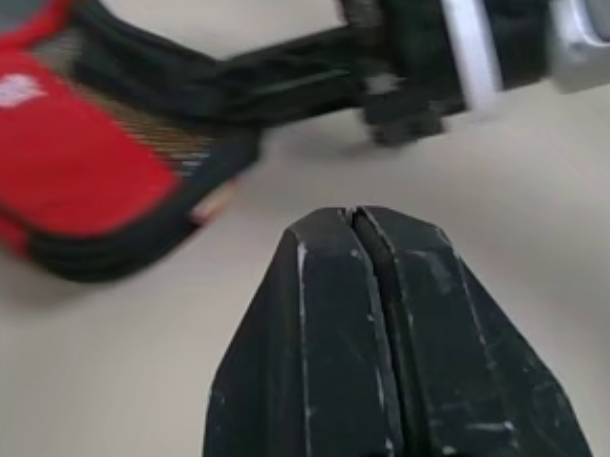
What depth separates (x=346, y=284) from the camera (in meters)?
0.075

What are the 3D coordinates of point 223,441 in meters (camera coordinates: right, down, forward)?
(-0.007, 0.017, 0.068)

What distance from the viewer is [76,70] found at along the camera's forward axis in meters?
0.337

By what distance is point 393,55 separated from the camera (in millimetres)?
288

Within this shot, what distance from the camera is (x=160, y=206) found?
29.3cm

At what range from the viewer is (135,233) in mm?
284

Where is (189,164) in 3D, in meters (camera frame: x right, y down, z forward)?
(-0.044, -0.024, 0.309)

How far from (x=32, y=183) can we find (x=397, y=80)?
135mm

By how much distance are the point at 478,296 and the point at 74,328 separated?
225 millimetres

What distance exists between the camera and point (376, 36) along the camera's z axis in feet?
0.948

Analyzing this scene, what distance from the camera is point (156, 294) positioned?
0.963 ft

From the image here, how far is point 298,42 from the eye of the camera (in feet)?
1.007

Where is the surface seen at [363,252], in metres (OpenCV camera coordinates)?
(0.006, 0.002, 0.080)

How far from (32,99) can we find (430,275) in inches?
10.73

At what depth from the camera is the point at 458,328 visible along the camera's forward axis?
7.1 centimetres
